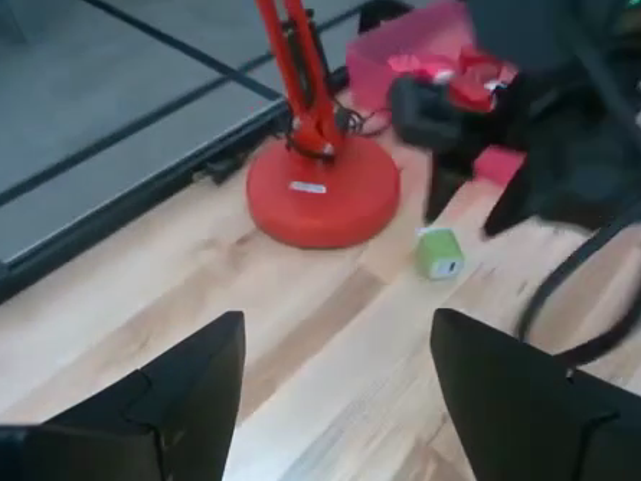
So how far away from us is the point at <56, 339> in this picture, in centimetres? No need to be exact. approximately 37 cm
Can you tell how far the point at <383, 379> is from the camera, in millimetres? approximately 343 mm
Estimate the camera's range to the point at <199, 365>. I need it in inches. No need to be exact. approximately 3 in
